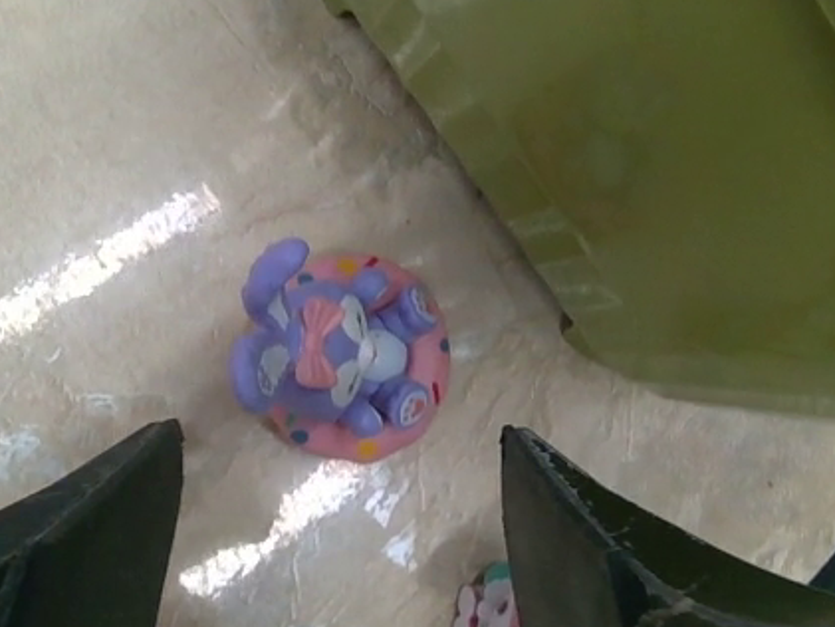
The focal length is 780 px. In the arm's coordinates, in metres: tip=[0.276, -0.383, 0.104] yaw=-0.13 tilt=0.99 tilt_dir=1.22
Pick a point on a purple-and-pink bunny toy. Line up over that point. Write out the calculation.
Purple-and-pink bunny toy: pixel (326, 350)
Spot straight below the gripper: (256, 432)
Error right in the image: about 0.008 m
Error up in the image: about 0.021 m
Image right, in the arm's axes = (cos(yaw), sin(yaw)) = (cos(-0.13), sin(-0.13)) = (0.992, -0.130)
Image up, in the arm's axes = (-sin(yaw), cos(yaw)) = (0.130, 0.992)
Move = error right * image right + error up * image up = 0.008 * (0.992, -0.130) + 0.021 * (0.130, 0.992) = (0.011, 0.020) m
New position = tip + move = (0.276, -0.383) + (0.011, 0.020) = (0.287, -0.363) m
Length of the move = sqrt(0.011^2 + 0.020^2) = 0.023 m
Lined up already (within 0.02 m)? 0.023 >= 0.02, so no
